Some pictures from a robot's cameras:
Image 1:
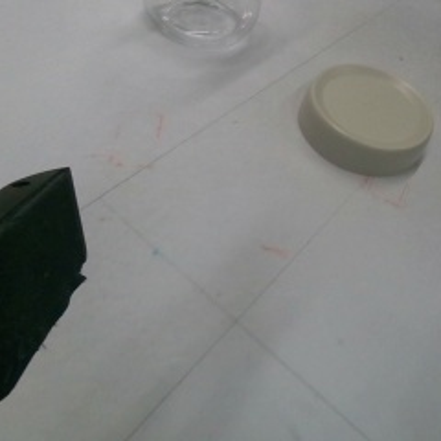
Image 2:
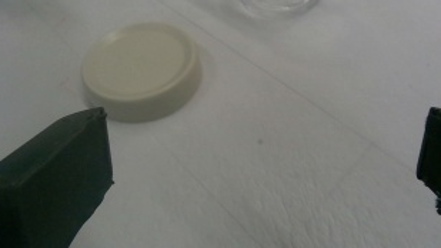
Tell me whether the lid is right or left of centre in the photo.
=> left
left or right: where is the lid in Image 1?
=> right
